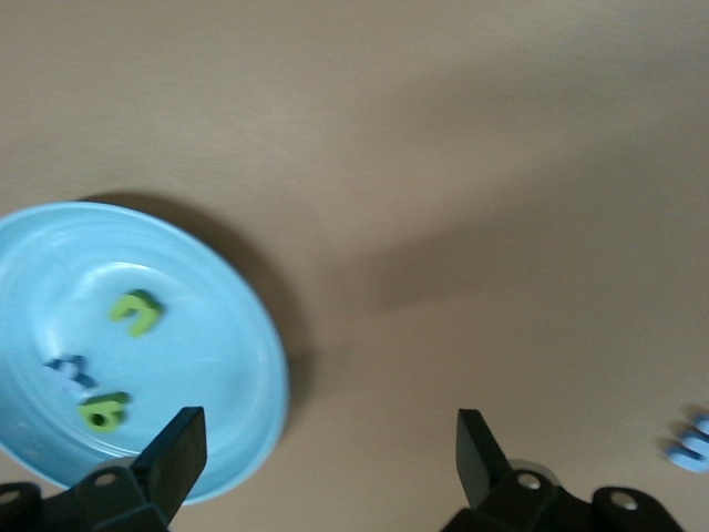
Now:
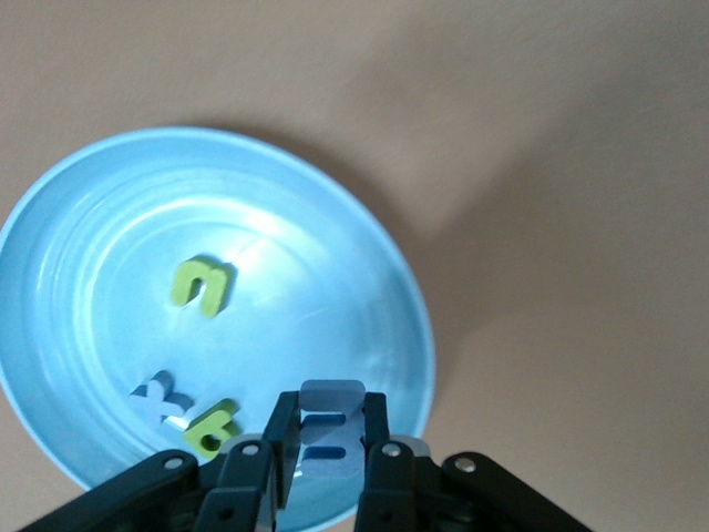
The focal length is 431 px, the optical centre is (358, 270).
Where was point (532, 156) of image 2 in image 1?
[398, 319]
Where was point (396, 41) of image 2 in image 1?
[338, 213]
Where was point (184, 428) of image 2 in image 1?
[79, 401]
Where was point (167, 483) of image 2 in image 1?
on the gripper
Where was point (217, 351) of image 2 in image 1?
[130, 359]
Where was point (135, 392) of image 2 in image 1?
[49, 364]
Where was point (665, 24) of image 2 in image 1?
[502, 278]
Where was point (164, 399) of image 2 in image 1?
[73, 378]
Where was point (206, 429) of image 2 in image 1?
[97, 410]
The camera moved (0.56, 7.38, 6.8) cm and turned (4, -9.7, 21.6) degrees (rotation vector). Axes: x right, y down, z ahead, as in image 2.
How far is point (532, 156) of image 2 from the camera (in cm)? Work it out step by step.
In image 1: (398, 319)
Lens distortion: small
Corrected for the turn = (398, 319) rotated by (-4, 9.7, -21.6) degrees = (494, 318)
Shift in y = 318 - 156 = 162 px
Pixels from centre = 318 - 270 = 48 px
Depth = (focal length · move down - pixels from centre · move ahead) / shift = (431 · 7.38 - 48 · 6.8) / 162 = (3180.78 - 326.4) / 162 = 2854.38 / 162 = 17.6 cm
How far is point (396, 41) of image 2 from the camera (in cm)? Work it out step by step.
In image 1: (338, 213)
Lens distortion: small
Corrected for the turn = (338, 213) rotated by (-4, 9.7, -21.6) degrees = (395, 240)
Shift in y = 240 - 41 = 199 px
Pixels from centre = 240 - 270 = -30 px
Depth = (focal length · move down - pixels from centre · move ahead) / shift = (431 · 7.38 - (-30) · 6.8) / 199 = (3180.78 - (-204)) / 199 = 3384.78 / 199 = 17.0 cm
